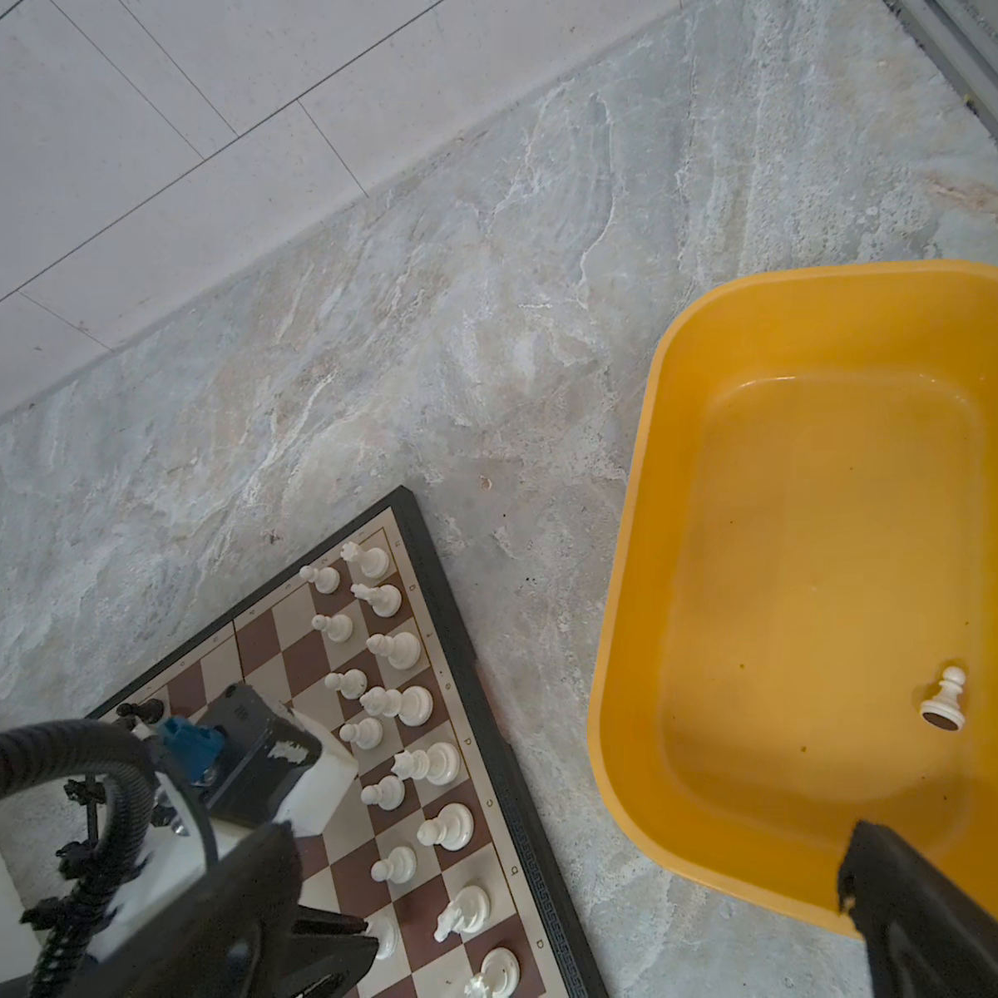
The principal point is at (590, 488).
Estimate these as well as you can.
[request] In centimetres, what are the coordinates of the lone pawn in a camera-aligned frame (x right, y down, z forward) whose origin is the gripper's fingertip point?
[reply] 16.4, 1.5, 14.7
